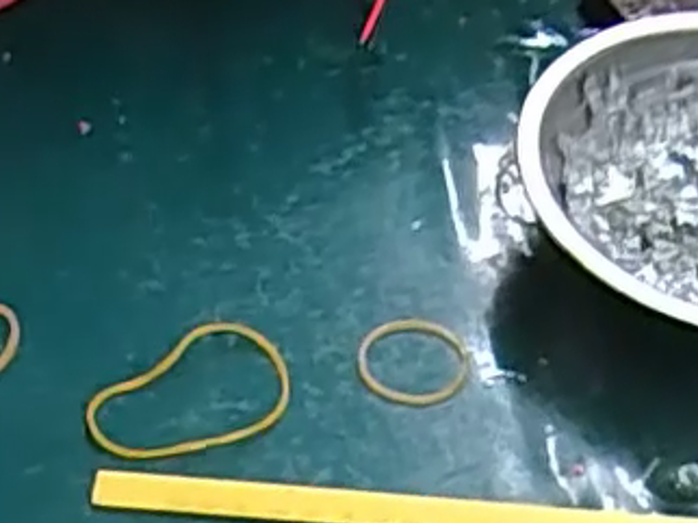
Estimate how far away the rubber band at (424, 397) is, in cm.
34.2
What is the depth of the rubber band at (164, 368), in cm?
33.1
